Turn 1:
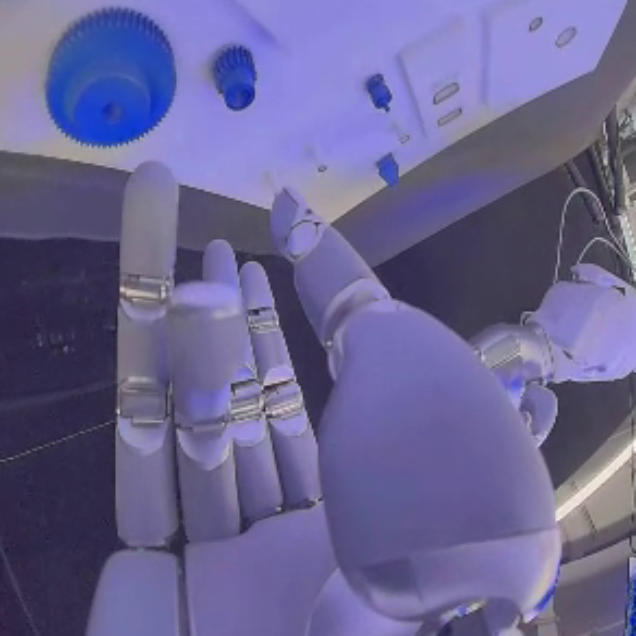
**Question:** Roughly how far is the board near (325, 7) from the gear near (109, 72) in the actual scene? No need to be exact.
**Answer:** Looks like 10 centimetres.

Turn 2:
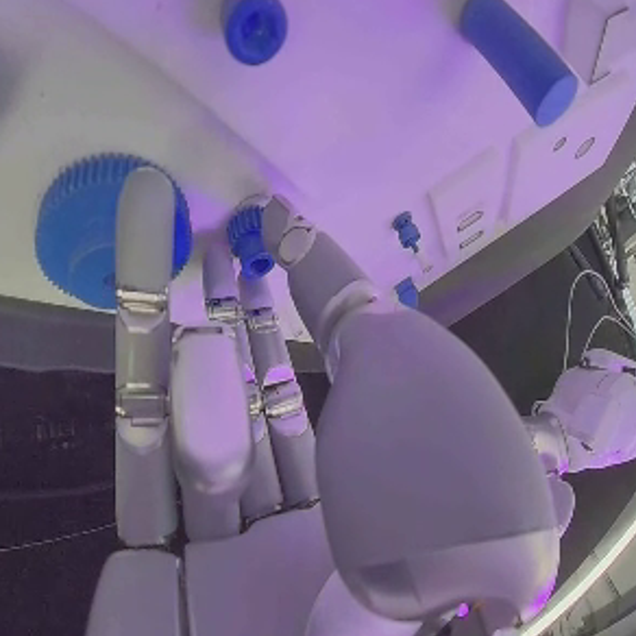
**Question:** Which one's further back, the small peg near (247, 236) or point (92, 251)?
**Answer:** The small peg near (247, 236), I'd say.

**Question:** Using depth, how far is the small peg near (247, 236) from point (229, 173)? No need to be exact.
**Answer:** roughly 2 centimetres

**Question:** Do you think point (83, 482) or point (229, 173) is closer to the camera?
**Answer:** That's point (229, 173).

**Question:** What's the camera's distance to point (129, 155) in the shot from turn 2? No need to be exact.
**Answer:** Roughly 8 centimetres.

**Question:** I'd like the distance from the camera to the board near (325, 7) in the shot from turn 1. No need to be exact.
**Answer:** I'd say 12 centimetres.

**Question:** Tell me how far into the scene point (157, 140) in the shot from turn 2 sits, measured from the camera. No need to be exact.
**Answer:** Estimated at 8 centimetres.

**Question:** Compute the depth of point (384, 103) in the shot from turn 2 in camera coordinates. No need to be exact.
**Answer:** About 9 centimetres.

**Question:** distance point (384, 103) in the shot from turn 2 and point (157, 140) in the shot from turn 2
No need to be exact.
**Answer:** Around 8 centimetres.

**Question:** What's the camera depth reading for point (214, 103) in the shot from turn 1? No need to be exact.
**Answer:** 15 centimetres or so.

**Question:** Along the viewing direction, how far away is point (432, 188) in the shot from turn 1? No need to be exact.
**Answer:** Roughly 42 centimetres from the viewpoint.

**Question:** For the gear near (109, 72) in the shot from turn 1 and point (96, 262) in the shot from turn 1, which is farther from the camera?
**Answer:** Point (96, 262) in the shot from turn 1, I'd say.

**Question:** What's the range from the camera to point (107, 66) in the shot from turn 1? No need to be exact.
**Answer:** Point (107, 66) in the shot from turn 1 sits about 8 centimetres away.

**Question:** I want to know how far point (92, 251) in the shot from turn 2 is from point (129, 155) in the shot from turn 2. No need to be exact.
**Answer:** Around 3 centimetres.

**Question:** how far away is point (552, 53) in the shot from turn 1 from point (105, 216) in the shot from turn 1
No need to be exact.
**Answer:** The distance is about 39 centimetres.

